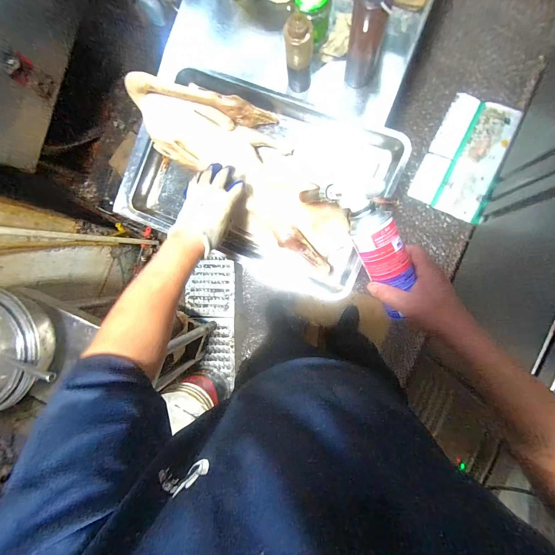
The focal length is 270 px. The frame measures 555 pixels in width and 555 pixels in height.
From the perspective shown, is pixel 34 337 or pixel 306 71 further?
pixel 34 337

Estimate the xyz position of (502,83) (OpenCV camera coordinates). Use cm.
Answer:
(111.4, -96.6, 130.4)

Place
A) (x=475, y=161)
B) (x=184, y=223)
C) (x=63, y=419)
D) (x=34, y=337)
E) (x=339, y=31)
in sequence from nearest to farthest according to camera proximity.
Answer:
(x=63, y=419), (x=184, y=223), (x=339, y=31), (x=34, y=337), (x=475, y=161)

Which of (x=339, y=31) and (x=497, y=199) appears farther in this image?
(x=497, y=199)

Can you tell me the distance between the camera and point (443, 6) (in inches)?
48.92

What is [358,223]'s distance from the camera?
0.391 m

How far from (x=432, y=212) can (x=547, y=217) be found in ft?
1.776

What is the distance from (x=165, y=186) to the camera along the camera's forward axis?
700 mm

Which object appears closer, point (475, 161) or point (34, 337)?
point (34, 337)

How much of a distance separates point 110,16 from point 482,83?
183.7 centimetres

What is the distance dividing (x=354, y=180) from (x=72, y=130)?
5.088ft

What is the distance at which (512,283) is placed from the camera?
92.3cm

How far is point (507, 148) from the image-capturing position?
123.7 cm

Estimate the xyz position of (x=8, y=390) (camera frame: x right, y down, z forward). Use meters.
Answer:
(-0.758, 0.316, 0.761)

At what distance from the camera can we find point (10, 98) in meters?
1.102

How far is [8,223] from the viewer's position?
0.884 m

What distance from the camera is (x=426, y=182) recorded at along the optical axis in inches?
52.73

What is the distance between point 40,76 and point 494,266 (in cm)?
204.2

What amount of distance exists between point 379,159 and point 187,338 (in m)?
1.024

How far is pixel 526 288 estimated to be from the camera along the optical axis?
2.853 feet

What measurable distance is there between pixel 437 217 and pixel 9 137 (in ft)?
6.602

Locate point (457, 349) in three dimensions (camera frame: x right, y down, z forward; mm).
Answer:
(251, 101, 374)

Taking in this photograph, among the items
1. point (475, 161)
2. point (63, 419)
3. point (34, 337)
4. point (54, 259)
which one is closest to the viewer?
point (63, 419)
